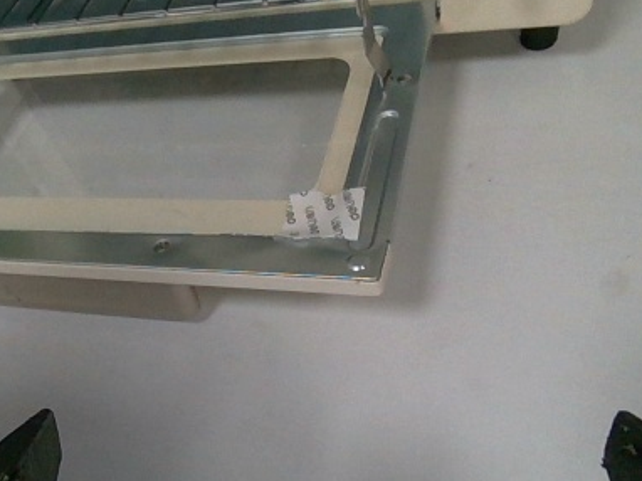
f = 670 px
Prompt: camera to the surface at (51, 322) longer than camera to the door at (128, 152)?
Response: no

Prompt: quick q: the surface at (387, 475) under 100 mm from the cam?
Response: no

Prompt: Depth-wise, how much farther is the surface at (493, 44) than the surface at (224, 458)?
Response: 124 mm

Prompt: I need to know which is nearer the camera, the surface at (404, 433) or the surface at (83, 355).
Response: the surface at (404, 433)

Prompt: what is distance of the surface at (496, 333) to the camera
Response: 245 mm

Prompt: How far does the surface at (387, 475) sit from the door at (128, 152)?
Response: 219 mm

